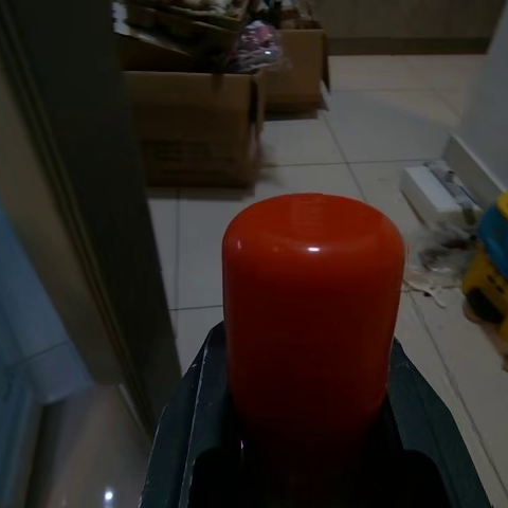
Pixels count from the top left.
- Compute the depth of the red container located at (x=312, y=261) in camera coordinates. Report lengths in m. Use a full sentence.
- Along the camera's viewing axis, the red container located at (x=312, y=261) is 0.059 m out.
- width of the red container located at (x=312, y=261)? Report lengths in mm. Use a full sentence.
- The span of the red container located at (x=312, y=261) from edge to edge is 26 mm.
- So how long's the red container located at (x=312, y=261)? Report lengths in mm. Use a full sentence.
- The longest visible dimension of the red container located at (x=312, y=261) is 42 mm.
